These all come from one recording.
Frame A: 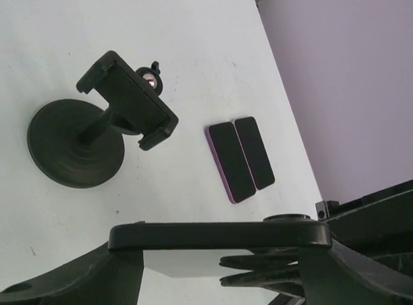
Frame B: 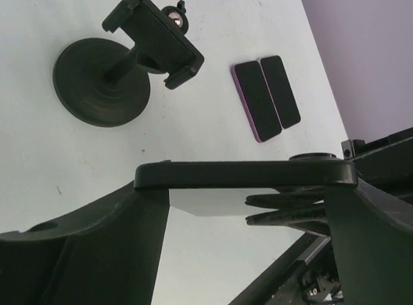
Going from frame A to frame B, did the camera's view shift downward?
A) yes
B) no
A)

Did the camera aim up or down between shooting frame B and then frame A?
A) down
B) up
B)

